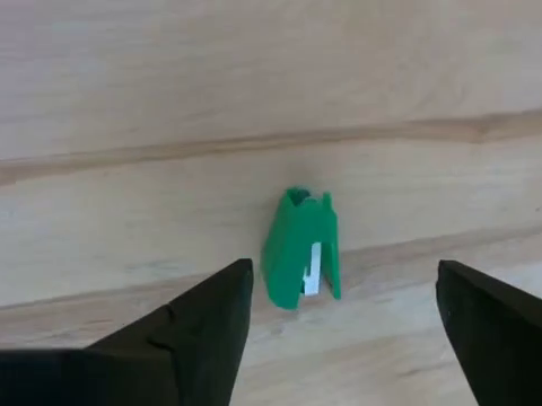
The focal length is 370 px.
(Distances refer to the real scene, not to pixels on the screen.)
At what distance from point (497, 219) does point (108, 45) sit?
0.509 feet

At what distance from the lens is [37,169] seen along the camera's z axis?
0.377 feet

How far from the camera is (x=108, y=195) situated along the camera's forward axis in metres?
0.121

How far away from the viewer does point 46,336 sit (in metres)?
0.135

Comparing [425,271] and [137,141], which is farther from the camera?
[425,271]

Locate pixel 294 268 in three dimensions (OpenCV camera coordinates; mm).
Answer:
(8, 22, 121)

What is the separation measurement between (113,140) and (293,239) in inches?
2.46

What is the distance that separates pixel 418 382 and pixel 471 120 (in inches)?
5.05

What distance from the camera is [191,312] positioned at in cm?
7.4

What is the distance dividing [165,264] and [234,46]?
0.076 m

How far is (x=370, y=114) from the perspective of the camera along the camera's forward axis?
0.404 ft

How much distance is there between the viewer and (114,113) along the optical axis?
0.368 feet

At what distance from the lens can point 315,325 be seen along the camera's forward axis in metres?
0.151

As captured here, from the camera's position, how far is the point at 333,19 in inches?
4.38

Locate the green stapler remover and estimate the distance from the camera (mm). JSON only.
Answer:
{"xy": [304, 263], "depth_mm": 120}

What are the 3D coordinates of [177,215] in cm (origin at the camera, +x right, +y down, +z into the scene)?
(-3.1, 0.4, 12.6)

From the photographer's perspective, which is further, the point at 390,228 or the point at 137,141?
the point at 390,228
